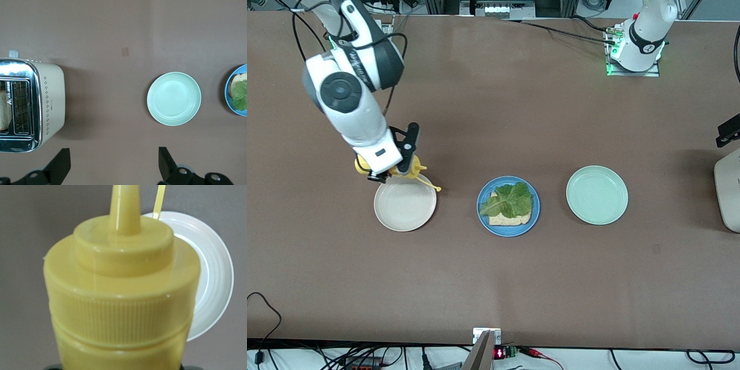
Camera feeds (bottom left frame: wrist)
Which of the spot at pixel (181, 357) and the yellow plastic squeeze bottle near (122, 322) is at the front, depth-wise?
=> The nearer one is the yellow plastic squeeze bottle near (122, 322).
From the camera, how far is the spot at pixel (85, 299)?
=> Roughly 70 mm from the viewpoint.
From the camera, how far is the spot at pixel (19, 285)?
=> Close to 384 mm.
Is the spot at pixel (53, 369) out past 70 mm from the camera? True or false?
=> true
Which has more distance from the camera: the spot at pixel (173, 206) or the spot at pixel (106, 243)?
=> It would be the spot at pixel (173, 206).
